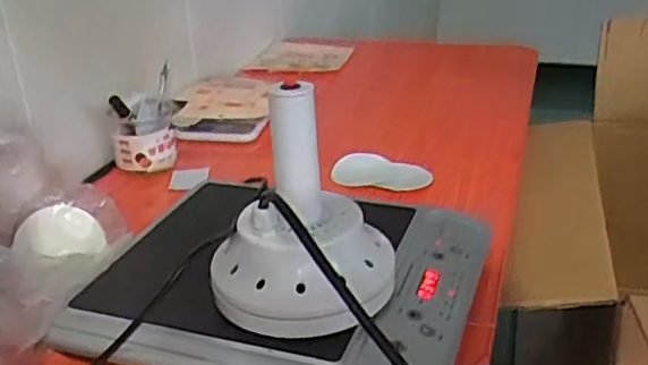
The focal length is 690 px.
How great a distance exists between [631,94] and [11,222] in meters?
0.899

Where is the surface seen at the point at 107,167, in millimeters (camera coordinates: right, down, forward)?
(-297, -21, 942)

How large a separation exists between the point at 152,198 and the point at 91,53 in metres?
0.218

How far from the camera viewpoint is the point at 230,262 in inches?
22.01

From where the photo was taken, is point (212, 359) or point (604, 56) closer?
point (212, 359)

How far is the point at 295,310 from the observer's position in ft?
1.741

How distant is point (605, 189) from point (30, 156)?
0.896 meters

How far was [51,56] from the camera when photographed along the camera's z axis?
2.992 feet

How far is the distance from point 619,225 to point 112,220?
3.000 feet

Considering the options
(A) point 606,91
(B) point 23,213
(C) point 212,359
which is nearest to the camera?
(C) point 212,359

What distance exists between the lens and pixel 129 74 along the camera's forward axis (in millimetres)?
913

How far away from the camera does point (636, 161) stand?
1.140 metres

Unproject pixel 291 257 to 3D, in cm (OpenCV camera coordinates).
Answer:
(-2.5, 5.8, 52.6)

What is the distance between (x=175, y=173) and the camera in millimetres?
956

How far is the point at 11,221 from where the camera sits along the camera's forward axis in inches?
27.51

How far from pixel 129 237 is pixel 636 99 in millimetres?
798

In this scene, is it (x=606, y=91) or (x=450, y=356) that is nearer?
(x=450, y=356)

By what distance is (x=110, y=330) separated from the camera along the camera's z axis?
56.9 cm

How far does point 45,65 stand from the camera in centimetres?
92.0

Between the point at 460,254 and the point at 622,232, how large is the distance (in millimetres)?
710

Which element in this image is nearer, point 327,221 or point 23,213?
point 327,221

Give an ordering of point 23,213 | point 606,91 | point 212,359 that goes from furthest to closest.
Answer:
1. point 606,91
2. point 23,213
3. point 212,359

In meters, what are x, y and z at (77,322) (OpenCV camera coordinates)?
(-0.209, 0.118, 0.581)
